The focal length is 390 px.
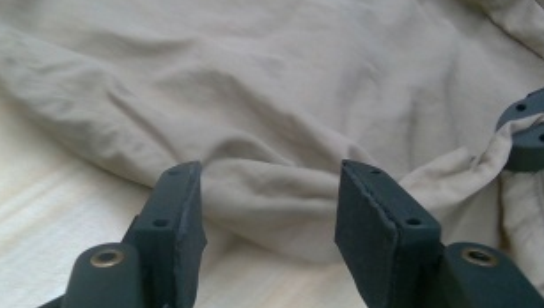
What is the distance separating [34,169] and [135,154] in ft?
0.145

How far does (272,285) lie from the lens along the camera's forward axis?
0.142 meters

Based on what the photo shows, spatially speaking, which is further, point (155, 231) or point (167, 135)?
point (167, 135)

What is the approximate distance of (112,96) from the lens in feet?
0.488

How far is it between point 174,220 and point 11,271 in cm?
8.0

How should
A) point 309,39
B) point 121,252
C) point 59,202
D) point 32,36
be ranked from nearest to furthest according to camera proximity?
point 121,252 → point 59,202 → point 32,36 → point 309,39

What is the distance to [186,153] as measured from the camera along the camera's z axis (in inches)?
5.25

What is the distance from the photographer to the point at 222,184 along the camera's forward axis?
0.414ft

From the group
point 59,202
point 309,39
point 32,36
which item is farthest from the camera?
point 309,39

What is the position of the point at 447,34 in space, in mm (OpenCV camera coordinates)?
(116, -79, 270)

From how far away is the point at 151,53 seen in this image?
179 millimetres

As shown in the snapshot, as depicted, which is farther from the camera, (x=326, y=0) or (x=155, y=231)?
(x=326, y=0)

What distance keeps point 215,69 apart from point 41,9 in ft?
0.288

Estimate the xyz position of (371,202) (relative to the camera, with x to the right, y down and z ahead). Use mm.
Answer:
(20, 10, 79)

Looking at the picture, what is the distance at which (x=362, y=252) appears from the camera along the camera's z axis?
0.272 feet

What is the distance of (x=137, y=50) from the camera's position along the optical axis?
0.177m

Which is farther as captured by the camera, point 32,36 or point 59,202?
point 32,36

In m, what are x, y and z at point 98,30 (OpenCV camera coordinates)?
(-0.082, -0.058, 0.176)

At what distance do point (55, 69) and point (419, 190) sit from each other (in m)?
0.143

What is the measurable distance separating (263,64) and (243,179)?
8.8 cm

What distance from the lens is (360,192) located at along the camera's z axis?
83 mm

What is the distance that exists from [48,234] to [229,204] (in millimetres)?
64

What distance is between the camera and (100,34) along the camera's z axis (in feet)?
0.575
